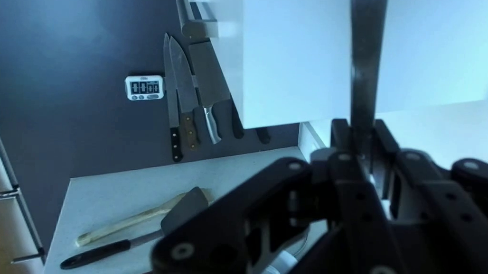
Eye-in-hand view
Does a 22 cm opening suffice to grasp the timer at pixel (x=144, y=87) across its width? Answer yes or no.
yes
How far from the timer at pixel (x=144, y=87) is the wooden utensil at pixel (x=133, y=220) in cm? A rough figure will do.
32 cm
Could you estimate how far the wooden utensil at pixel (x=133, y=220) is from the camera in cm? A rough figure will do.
80 cm
